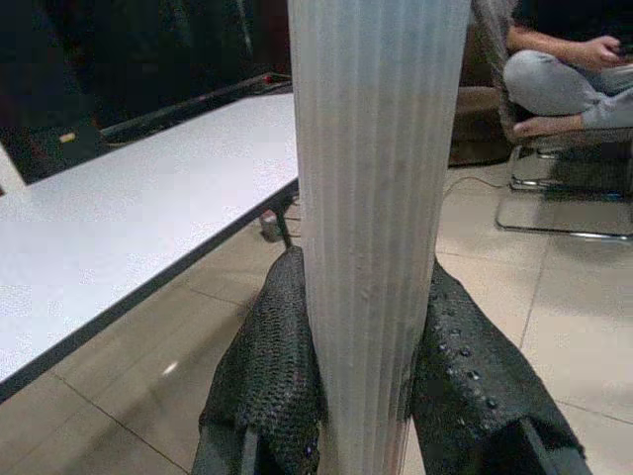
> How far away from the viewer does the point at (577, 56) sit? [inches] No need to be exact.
42 in.
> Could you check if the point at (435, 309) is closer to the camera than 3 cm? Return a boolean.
False
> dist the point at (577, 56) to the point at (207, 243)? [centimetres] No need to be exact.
113 cm.
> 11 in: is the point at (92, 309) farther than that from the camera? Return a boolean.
True
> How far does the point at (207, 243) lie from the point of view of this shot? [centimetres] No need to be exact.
52 cm.
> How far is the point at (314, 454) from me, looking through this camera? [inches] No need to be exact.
3 in.
